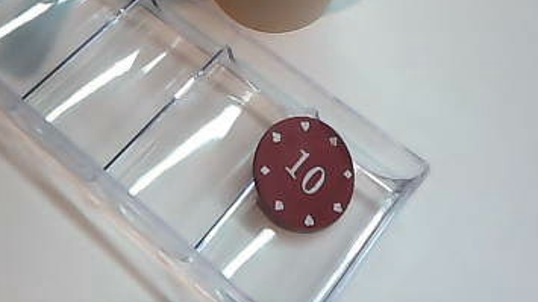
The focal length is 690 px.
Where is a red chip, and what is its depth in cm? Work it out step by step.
Location: (303, 170)
Endpoints: (303, 117), (303, 231)
Span in the image = 231 − 117 = 114 px
True span ≈ 3.8 cm
Depth = focal length × true span ÷ span in the image = 690 × 3.8 ÷ 114 = 23.0 cm
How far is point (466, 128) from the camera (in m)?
0.261
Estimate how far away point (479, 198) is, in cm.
24.7
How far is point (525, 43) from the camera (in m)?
0.282
